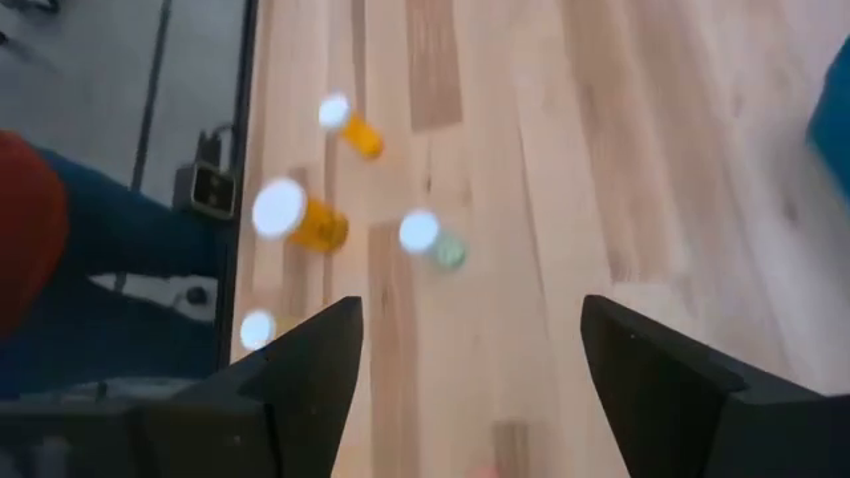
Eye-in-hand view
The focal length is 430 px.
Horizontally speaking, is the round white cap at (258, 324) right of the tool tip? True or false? False
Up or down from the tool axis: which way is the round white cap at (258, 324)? Down
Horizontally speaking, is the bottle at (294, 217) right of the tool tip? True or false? False
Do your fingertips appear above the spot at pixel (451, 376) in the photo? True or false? True
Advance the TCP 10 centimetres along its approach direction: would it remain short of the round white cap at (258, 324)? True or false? True
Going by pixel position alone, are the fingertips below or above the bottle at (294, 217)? Below
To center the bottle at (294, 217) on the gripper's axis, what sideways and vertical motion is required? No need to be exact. 0.11 metres to the left; 0.04 metres down
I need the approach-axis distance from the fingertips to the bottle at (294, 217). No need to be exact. Around 0.20 metres
